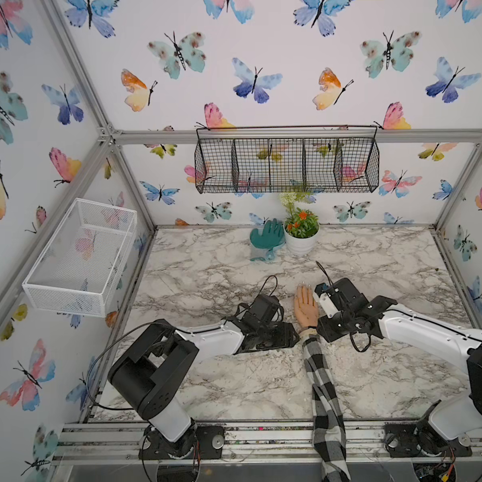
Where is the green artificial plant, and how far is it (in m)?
(302, 223), 1.001 m
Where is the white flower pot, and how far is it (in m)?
(298, 246), 1.098 m
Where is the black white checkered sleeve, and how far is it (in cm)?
(328, 434), 70.8 cm
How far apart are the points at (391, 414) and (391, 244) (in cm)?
61.2
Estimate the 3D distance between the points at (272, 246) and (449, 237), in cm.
72.9
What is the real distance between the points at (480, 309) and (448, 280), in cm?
13.5
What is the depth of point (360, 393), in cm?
83.6
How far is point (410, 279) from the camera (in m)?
1.073
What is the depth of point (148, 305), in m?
1.009
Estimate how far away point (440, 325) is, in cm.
52.7
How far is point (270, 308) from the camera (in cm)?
74.5
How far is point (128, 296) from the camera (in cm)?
108.9
